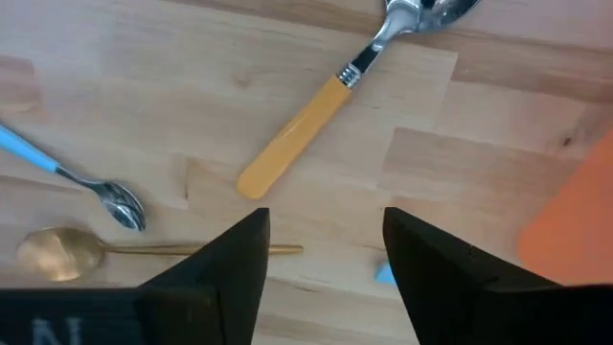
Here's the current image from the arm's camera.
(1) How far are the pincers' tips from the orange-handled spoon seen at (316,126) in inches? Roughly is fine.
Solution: 3 inches.
